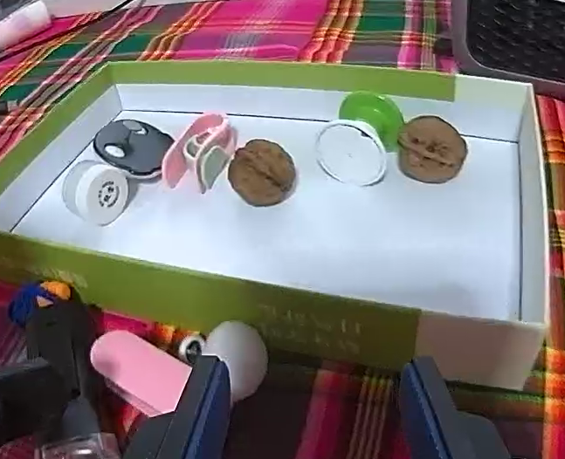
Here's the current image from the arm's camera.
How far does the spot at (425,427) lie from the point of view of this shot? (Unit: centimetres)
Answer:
roughly 9.5 cm
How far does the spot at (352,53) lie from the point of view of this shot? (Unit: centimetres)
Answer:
roughly 34.3 cm
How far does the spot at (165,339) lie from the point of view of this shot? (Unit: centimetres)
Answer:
roughly 19.2 cm
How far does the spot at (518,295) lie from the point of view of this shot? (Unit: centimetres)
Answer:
roughly 18.5 cm
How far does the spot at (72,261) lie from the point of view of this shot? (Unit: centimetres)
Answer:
roughly 18.7 cm
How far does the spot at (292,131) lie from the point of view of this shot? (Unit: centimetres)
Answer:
roughly 28.1 cm
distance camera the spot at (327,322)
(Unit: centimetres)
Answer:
roughly 16.1 cm
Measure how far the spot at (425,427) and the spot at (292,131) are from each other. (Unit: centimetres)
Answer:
roughly 20.8 cm
